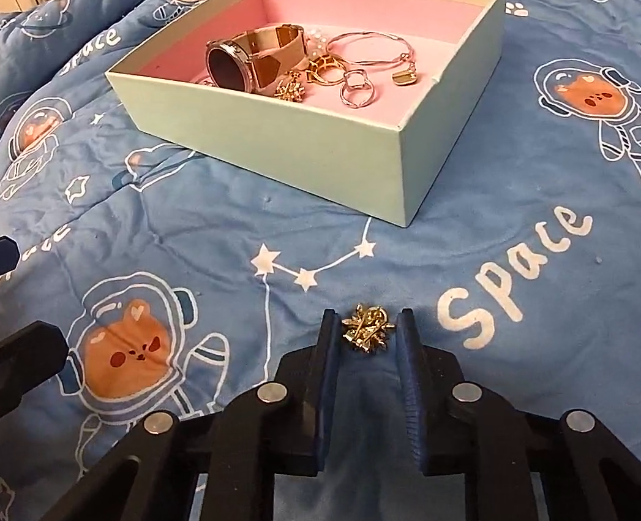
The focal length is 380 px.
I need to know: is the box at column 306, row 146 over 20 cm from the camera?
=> no
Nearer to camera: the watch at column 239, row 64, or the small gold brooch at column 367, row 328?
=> small gold brooch
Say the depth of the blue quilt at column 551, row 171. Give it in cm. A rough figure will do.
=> 14
